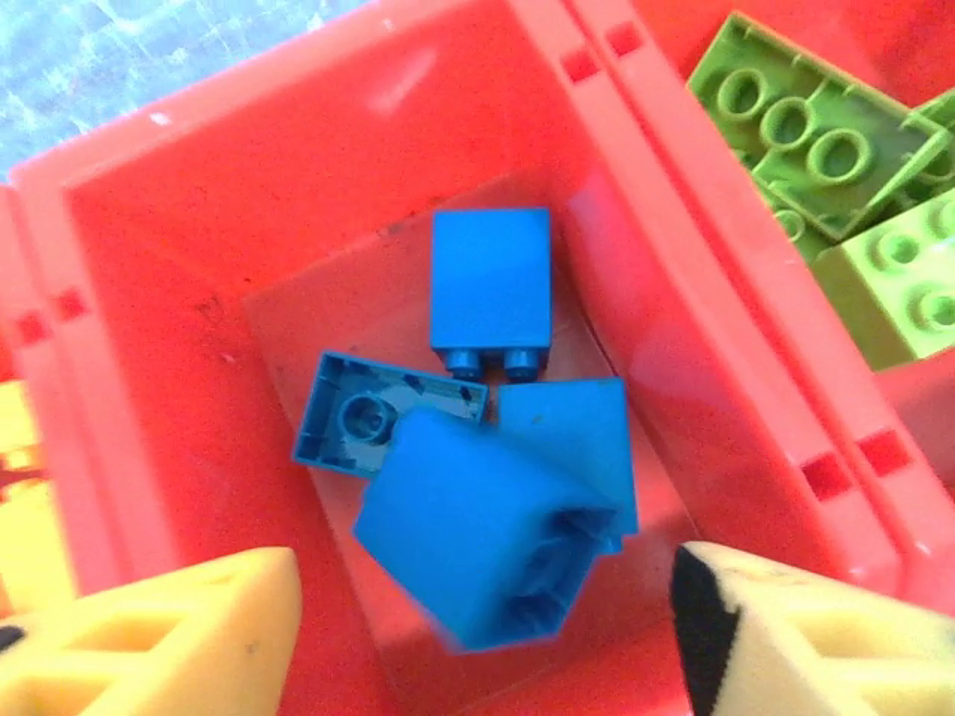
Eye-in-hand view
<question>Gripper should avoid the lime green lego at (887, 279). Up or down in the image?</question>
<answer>down</answer>
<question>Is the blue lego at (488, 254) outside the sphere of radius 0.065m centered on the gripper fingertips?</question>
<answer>Yes.</answer>
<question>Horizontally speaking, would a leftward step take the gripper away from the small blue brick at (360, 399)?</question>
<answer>No.</answer>
